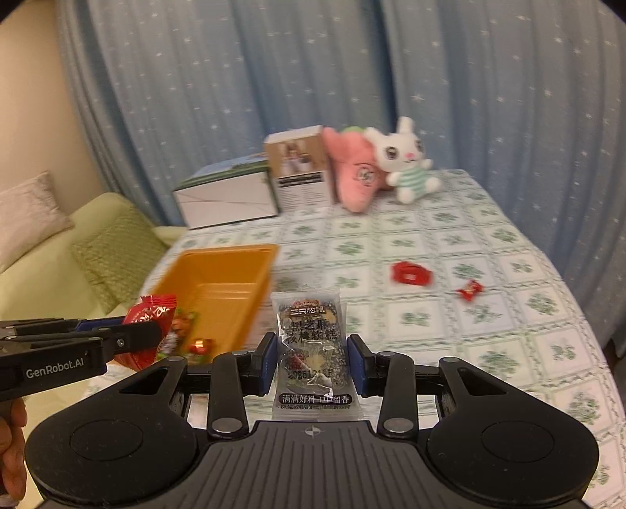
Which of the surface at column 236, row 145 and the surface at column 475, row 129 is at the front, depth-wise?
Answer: The surface at column 475, row 129
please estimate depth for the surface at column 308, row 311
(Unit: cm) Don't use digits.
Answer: Thirteen centimetres
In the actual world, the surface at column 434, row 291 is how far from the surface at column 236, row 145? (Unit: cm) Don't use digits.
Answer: Ninety centimetres
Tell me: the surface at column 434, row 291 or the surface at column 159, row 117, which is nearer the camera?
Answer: The surface at column 434, row 291
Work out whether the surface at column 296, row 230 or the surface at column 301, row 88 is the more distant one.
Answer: The surface at column 301, row 88
